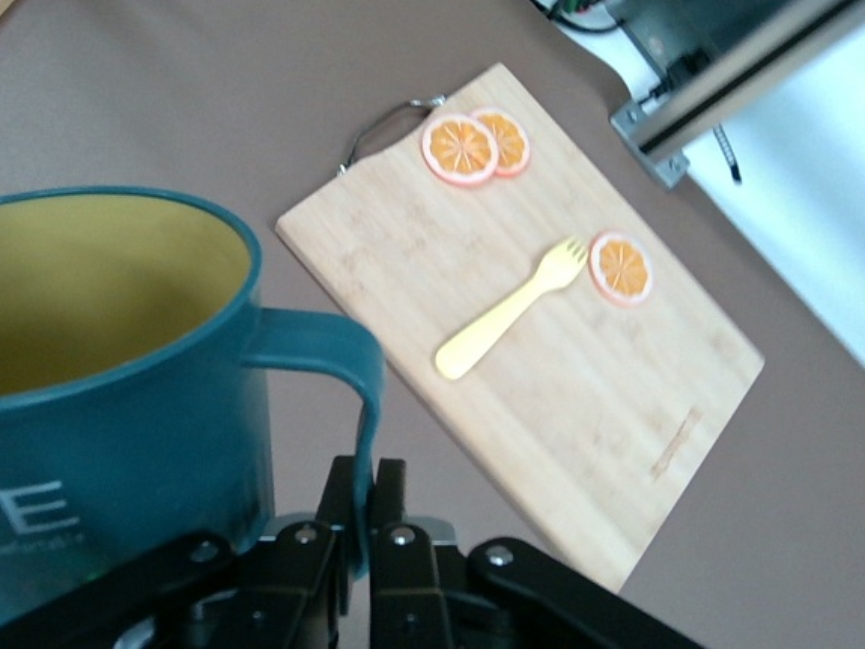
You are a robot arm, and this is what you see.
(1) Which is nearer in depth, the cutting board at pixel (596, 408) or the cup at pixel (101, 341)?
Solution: cup
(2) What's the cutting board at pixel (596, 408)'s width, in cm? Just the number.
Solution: 32.2
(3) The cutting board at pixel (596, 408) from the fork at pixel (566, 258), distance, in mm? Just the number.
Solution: 110
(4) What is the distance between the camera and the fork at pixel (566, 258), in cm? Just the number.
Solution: 42.9
